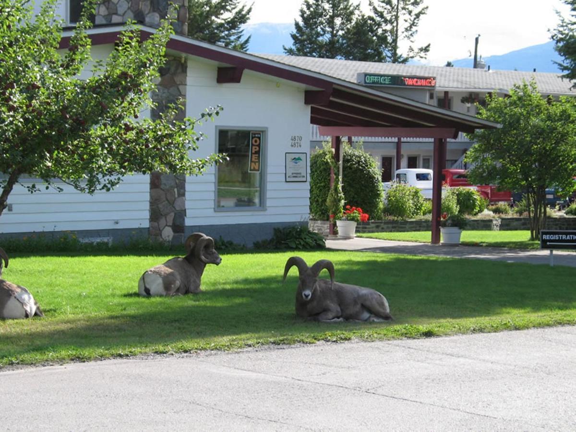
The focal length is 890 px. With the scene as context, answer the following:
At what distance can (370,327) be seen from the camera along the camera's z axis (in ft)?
34.8

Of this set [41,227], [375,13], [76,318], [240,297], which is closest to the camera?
[76,318]

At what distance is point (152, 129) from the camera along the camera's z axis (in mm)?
10922

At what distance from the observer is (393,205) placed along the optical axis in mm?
30672

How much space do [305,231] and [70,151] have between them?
1109 cm

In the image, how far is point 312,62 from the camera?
52125 mm

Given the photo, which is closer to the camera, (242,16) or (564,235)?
(564,235)

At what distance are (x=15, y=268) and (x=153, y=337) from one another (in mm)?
5685

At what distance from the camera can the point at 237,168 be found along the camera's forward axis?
66.5ft

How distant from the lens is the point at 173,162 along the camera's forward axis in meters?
11.1

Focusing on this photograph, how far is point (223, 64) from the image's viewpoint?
19359 millimetres

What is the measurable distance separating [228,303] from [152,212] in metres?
7.36

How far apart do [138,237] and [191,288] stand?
640cm

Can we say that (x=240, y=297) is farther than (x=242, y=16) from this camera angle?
No

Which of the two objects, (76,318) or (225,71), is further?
(225,71)

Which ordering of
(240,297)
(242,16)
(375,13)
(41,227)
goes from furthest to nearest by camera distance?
(375,13), (242,16), (41,227), (240,297)

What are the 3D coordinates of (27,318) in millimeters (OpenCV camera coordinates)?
(-3097, 1219, 10562)

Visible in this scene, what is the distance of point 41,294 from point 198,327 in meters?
3.07

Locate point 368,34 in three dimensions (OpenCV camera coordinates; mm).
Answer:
(6749, -15211, 74562)

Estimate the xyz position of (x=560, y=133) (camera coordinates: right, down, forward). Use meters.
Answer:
(7.28, -2.21, 23.70)

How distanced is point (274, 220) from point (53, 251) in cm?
556

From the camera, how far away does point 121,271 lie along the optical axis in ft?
48.4

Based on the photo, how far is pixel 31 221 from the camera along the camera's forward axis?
57.2ft
